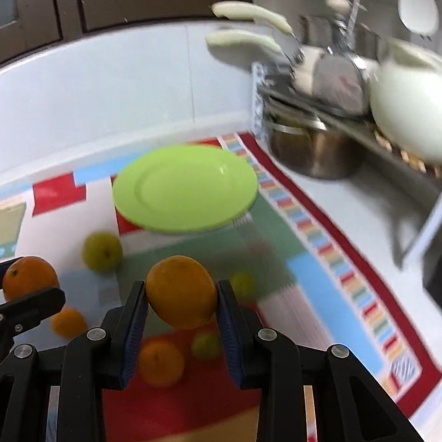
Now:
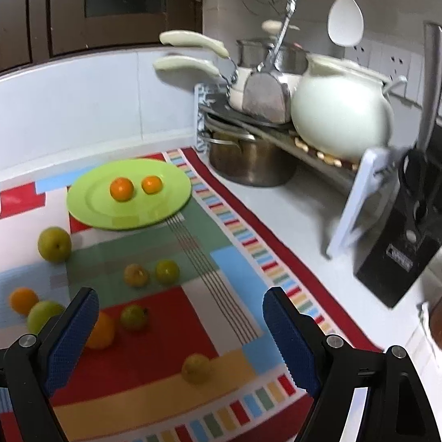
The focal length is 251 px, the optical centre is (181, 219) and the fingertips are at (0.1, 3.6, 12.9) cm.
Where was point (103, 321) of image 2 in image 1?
[170, 352]
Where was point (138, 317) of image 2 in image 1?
[211, 347]
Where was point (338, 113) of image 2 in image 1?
[425, 111]
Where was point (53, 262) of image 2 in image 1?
[102, 272]
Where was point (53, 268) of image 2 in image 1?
[102, 279]
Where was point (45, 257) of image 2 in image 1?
[92, 266]
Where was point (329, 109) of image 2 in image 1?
[415, 106]
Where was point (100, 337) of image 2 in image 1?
[167, 370]
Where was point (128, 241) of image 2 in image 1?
[189, 246]
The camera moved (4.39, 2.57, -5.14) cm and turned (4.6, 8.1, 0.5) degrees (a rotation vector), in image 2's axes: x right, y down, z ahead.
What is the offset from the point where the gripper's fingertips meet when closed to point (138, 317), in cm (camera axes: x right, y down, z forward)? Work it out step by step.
Match in image 1: (211, 347)
Lens distortion: too large to triangulate
Estimated depth ≈ 23.3 cm
Right of the camera ≈ -4.3 cm
Down from the camera ≈ 9.8 cm
From the fingertips = (right, down, depth) − fingertips = (-4.3, 9.8, 23.3) − (0.1, 3.6, 12.9) = (-4.4, 6.2, 10.4) cm
Between the fingers? no
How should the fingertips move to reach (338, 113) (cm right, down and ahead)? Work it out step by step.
Match in image 1: (425, 111)
Lens distortion: too large to triangulate
Estimated depth ≈ 23.3 cm
Right of the camera ≈ 18.4 cm
Down from the camera ≈ -12.4 cm
From the fingertips = (right, down, depth) − fingertips = (18.4, -12.4, 23.3) − (0.1, 3.6, 12.9) = (18.3, -16.0, 10.4) cm
Between the fingers? no
